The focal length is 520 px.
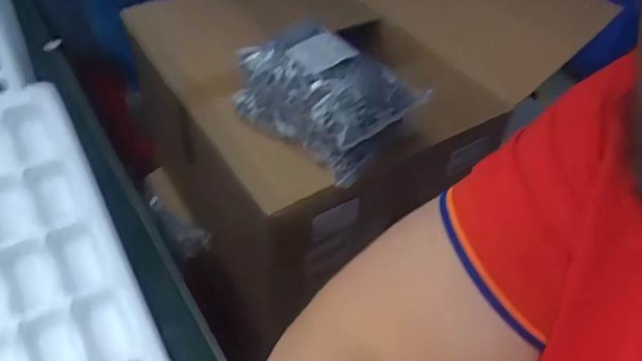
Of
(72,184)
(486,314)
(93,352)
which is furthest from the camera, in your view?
(72,184)

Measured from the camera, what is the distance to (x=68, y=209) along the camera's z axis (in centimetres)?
35.8

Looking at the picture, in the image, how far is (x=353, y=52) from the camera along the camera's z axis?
0.599 meters

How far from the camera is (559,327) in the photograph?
0.849 ft

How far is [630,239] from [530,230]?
45mm

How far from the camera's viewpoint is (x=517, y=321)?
0.277m

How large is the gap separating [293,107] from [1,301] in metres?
0.357

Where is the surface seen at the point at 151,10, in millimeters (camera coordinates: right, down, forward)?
(-232, -232, 719)

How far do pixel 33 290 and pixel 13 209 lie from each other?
5.8 cm

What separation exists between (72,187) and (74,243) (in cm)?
4.2

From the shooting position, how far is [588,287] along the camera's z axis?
24.2 centimetres

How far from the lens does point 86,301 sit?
0.331 metres

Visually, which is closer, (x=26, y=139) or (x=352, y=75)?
(x=26, y=139)

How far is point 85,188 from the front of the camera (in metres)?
0.364

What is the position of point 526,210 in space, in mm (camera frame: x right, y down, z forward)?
(104, 15, 263)

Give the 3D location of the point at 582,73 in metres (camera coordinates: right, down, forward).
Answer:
(0.359, -0.146, 0.719)

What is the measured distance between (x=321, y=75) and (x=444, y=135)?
0.966ft

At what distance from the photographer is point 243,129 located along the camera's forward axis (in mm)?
637

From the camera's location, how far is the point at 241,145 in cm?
62.1

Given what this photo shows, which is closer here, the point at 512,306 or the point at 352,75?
the point at 512,306

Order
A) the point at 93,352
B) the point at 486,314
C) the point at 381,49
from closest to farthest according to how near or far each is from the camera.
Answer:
the point at 486,314
the point at 93,352
the point at 381,49

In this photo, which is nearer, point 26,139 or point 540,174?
point 540,174

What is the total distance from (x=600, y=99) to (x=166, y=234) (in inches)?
22.31
